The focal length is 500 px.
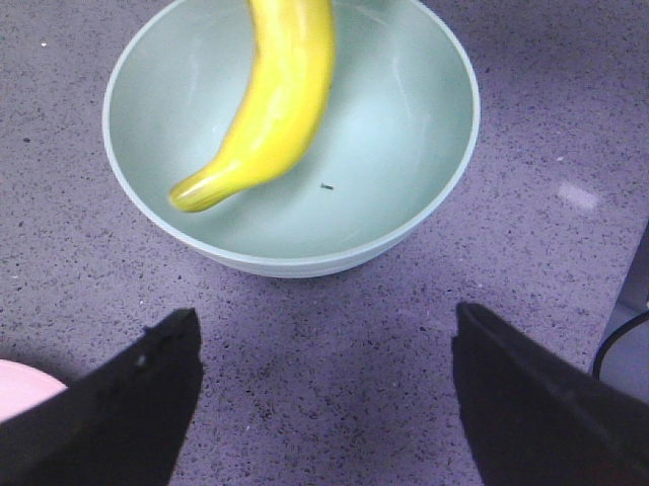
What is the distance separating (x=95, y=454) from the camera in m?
0.066

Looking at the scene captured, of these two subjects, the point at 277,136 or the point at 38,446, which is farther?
the point at 277,136

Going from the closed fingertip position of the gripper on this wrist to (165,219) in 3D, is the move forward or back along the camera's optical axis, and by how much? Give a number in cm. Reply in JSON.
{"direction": "forward", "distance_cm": 12.1}

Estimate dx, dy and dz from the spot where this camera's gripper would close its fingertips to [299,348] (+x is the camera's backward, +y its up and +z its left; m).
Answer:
(-0.181, -0.042, 0.015)

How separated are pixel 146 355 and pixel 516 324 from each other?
0.267 meters

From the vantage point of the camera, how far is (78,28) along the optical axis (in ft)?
1.332

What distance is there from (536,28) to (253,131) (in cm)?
29.1

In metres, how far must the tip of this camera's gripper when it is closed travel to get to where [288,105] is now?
0.169

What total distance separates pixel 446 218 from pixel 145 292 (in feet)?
0.656

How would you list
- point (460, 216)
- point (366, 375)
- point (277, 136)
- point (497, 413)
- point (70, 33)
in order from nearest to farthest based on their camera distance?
point (497, 413) < point (277, 136) < point (366, 375) < point (460, 216) < point (70, 33)

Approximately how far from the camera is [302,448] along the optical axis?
0.273 metres

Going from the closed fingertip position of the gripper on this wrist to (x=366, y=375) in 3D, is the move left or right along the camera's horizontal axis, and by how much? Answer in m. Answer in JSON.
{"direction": "right", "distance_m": 0.024}

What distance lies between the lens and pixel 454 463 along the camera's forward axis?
0.891 feet

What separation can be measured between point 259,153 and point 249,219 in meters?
0.068

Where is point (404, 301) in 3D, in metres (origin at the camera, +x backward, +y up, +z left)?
(-0.312, -0.049, -0.049)

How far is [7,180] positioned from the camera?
13.41 inches

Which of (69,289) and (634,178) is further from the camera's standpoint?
(634,178)

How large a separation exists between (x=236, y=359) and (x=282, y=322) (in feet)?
0.112

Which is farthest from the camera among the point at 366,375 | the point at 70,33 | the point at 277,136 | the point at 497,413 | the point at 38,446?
the point at 70,33

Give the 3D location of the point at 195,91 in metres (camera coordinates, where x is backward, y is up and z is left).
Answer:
(-0.322, 0.084, 0.083)

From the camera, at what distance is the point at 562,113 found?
38.0cm

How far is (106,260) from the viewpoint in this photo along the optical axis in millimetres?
317

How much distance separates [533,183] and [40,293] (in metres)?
0.330

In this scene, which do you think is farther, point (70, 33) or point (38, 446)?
point (70, 33)

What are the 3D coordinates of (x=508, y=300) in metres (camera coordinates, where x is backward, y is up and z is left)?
(-0.313, -0.048, -0.114)

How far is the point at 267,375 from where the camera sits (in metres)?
0.290

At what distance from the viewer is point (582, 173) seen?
356 millimetres
